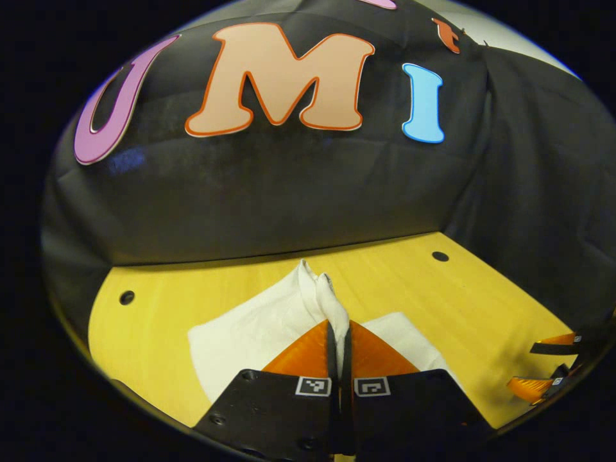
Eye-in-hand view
point 364,252 depth beyond point 207,147 (millimeters) ... 248
point 318,102 depth beyond point 361,373 (millimeters) ... 246
point 195,310 depth value (millimeters) ... 373
Euclidean point 184,264–point 207,147 (millimeters) ... 376
camera range to point 178,261 (millimeters) ... 457
estimated 3D distance, point 318,102 to point 361,373 (millimeters) ... 423
camera depth of point 184,264 (millimeters) ... 506
